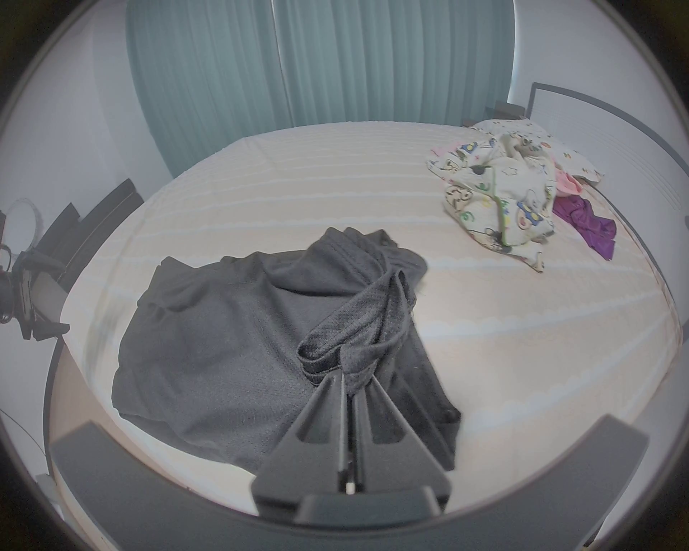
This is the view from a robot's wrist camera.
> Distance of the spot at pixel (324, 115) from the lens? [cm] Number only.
115.1
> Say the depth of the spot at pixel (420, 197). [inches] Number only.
10.9
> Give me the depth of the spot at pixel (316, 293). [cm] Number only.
13.9
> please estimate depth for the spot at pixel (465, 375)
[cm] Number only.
11.7
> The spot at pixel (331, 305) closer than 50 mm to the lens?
no
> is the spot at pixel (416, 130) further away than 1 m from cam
no
